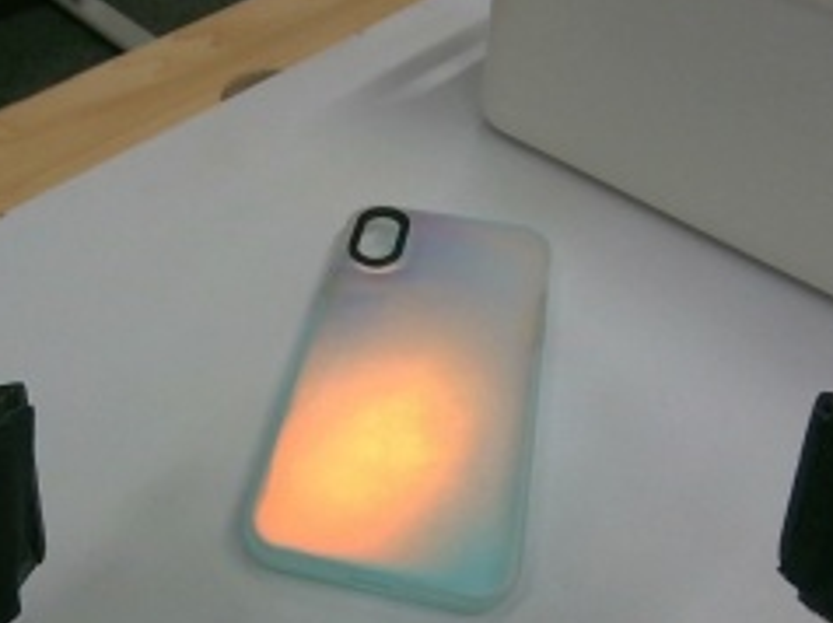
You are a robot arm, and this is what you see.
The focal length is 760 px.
(1) I'm about to grab the phone case at pixel (x=393, y=481). How wide is it? In metres, please.
Solution: 0.075 m, roughly.
